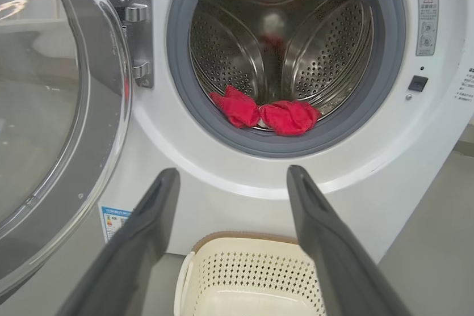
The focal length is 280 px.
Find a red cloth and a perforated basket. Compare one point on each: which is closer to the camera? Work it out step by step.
Red cloth: pixel (290, 117), depth ≈ 49.8 cm
Perforated basket: pixel (248, 287), depth ≈ 57.4 cm
Depths: 49.8 < 57.4
Answer: red cloth
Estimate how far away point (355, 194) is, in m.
0.489
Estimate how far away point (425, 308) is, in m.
0.621
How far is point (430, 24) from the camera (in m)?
0.350
